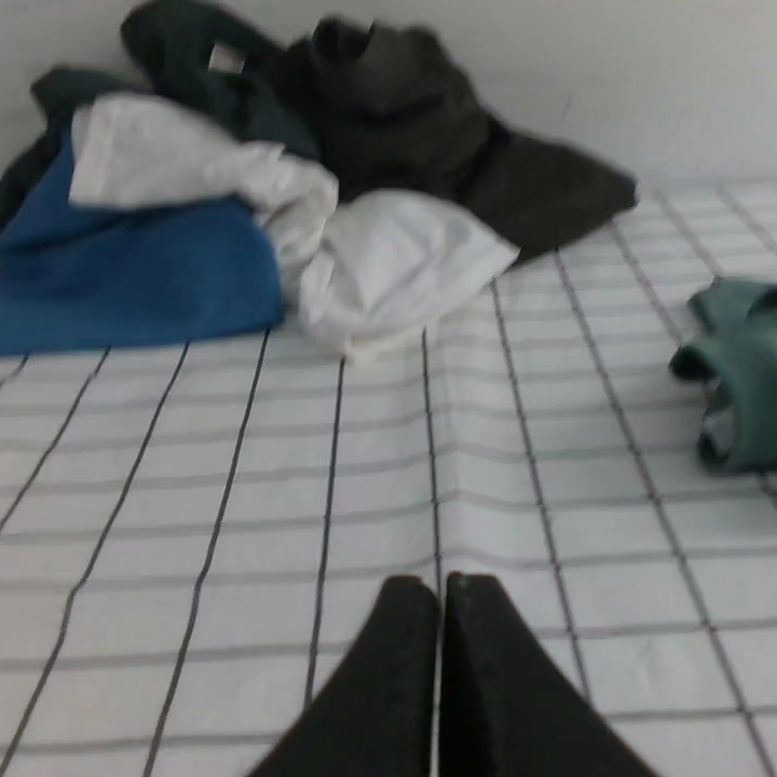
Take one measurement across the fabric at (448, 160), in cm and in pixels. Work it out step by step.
Actual size ~ 22.9 cm
Opposite edges: (292, 46), (564, 245)
Size in pixels = sqrt((564 - 292)**2 + (245 - 46)**2) = 337 px
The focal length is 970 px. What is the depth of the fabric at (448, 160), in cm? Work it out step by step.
Distance from the camera = focal length * actual size / size in pixels = 970 * 22.9 / 337 = 65.9 cm
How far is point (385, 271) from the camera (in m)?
0.601
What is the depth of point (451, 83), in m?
0.672
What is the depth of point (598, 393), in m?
0.502
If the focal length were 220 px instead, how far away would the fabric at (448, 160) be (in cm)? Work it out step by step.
Distance from the camera = focal length * actual size / size in pixels = 220 * 22.9 / 337 = 14.9 cm
